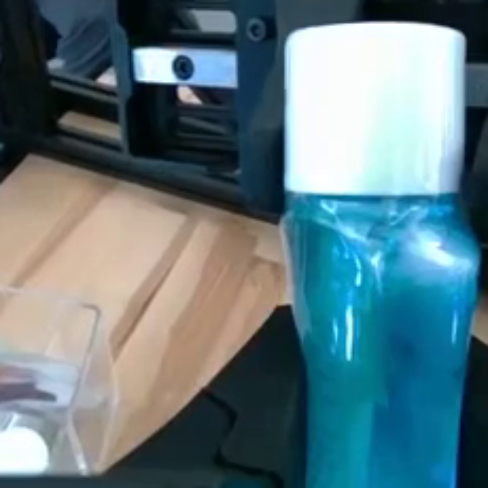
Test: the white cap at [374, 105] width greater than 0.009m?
yes
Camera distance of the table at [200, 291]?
About 43.4cm.
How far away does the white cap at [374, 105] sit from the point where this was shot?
The camera is 8.5cm from the white cap at [374, 105].
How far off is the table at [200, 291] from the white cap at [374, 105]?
Roughly 36.1cm.
